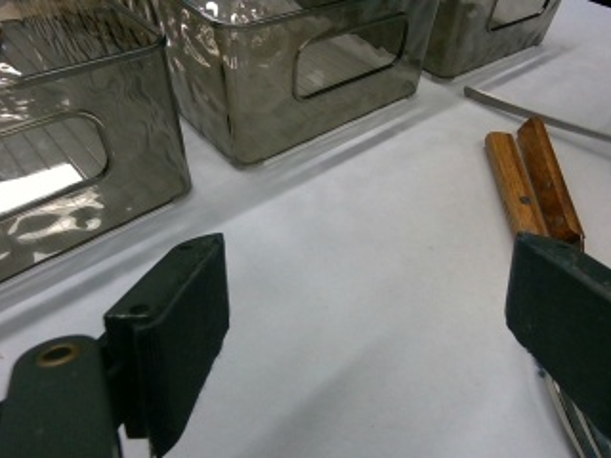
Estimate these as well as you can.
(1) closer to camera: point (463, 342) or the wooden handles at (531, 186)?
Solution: Point (463, 342) is in front.
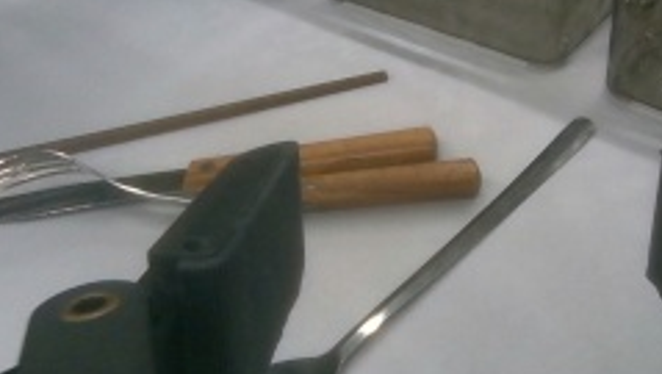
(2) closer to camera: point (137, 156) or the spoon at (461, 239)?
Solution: The spoon at (461, 239) is in front.
